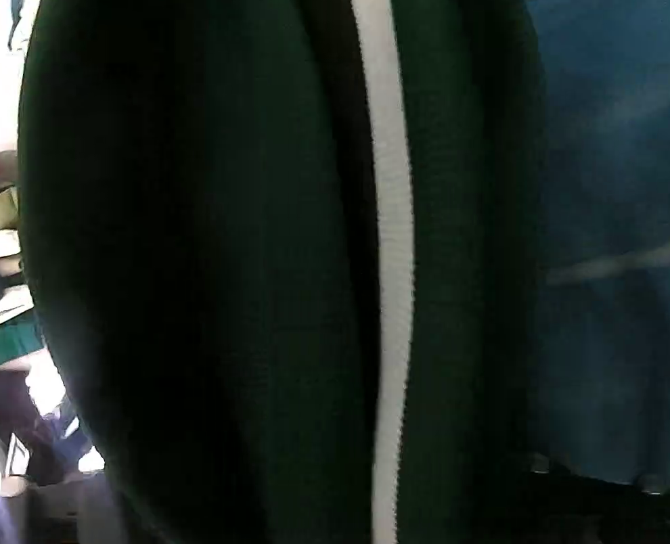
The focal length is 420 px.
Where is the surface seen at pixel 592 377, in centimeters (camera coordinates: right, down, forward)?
(7.5, 3.0, 10.3)

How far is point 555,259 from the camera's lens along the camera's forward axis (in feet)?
0.333

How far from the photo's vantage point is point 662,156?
0.235ft

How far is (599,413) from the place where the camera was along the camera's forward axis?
0.104 meters

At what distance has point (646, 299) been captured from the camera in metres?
0.085

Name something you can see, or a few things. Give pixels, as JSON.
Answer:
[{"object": "green garment", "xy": [196, 219]}]

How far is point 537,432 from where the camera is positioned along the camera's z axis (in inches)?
4.85

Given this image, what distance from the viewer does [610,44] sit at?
7.0 centimetres

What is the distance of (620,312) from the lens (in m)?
0.092

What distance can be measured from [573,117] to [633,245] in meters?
0.034

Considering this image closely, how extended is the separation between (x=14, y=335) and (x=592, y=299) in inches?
77.24

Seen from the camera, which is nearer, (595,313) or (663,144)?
(663,144)

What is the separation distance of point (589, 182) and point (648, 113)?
2.4cm

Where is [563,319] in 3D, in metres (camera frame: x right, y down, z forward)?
(0.064, 0.013, 0.105)

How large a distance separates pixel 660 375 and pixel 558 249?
4.7 centimetres

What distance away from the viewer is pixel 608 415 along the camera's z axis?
0.102 m
